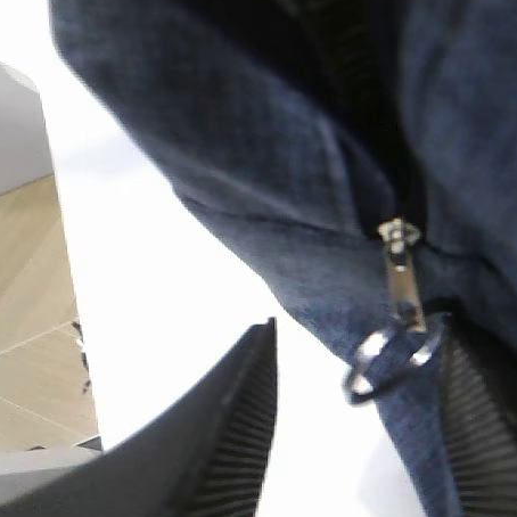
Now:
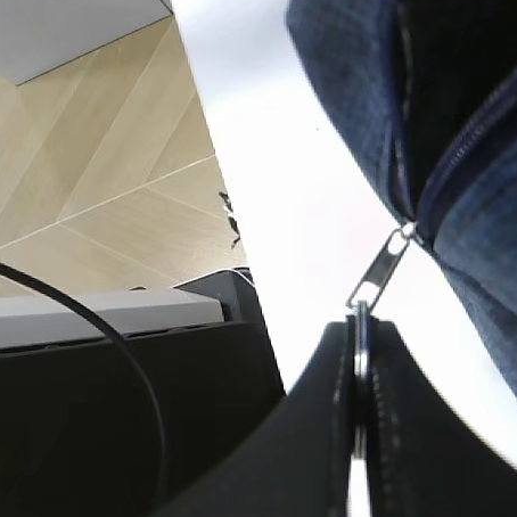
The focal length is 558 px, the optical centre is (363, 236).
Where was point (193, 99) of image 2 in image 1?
hidden
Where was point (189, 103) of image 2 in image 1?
hidden
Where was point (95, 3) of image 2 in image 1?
[10, 148]
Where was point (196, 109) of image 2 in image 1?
hidden
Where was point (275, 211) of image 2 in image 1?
[136, 340]
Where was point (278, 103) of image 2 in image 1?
[150, 216]
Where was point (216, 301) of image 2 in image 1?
hidden
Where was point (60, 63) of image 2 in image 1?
out of view
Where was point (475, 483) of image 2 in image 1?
on the gripper
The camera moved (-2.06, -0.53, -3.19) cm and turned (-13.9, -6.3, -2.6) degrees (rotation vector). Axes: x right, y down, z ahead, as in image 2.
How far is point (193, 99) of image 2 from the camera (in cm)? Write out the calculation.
Same point in image 1: hidden, so can't triangulate
Depth by eye ≈ 116.5 cm
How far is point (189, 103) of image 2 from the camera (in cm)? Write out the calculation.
Same point in image 1: hidden, so can't triangulate
Depth by eye ≈ 116.4 cm
